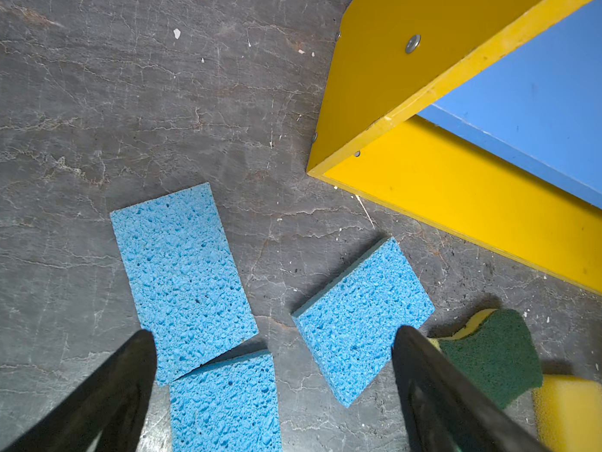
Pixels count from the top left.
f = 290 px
How far left/right must the TCP travel to sit in line with the green-topped sponge at x=490, y=349, in cm? Tell me briefly.
Looks like 20.4 cm to the right.

I want to know how far the green-topped sponge at x=490, y=349 is from the camera. I need it in cm. Tell me briefly.
Looks like 27.5 cm.

How far left or right should I steer the arm to line up with the pitted light-blue sponge at x=186, y=286, in cm? Tell me briefly.
Estimate: 6.7 cm to the left.

gripper pushed 20 cm where it points... still short of the pitted light-blue sponge at x=186, y=286? Write 1 for yes and 0 for no.
0

Looking through the gripper camera, what's the vertical distance between the gripper's aim line and the green-topped sponge at x=490, y=349, in cm? Tell me briefly.
Should be 16.8 cm down.

